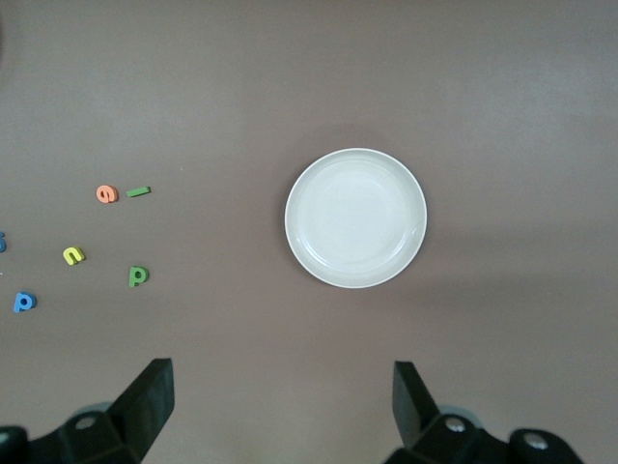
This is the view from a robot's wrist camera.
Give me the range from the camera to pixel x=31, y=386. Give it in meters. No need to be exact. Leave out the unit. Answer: 0.61
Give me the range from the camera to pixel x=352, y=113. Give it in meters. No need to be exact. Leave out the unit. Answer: 0.52
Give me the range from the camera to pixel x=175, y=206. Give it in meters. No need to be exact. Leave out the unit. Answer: 0.55
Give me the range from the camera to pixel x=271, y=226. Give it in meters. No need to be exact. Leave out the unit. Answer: 0.55
